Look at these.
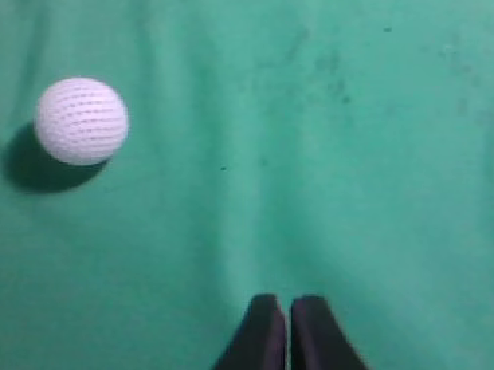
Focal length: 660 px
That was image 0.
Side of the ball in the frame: left.
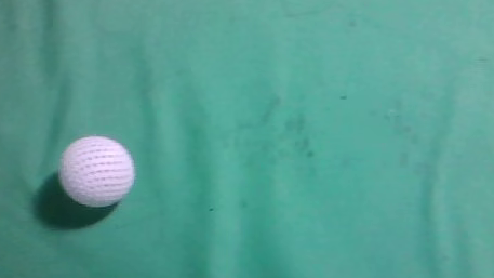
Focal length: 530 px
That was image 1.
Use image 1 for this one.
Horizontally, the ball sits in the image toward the left.
